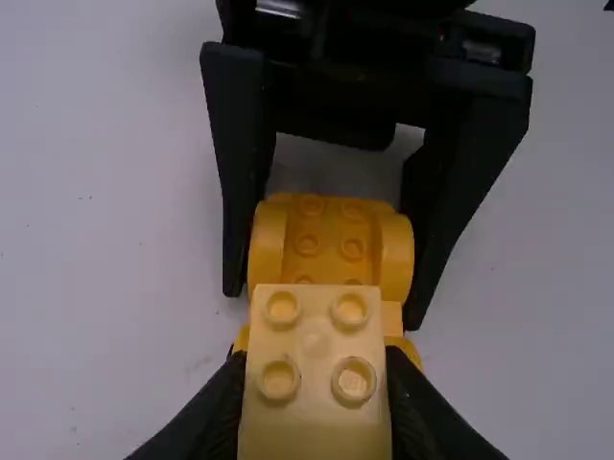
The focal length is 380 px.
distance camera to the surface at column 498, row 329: 15.0 cm
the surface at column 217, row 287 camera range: 14.7 cm
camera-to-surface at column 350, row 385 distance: 8.2 cm
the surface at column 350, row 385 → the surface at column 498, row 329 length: 9.5 cm
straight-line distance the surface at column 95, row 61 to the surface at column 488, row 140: 20.9 cm
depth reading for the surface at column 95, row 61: 20.5 cm
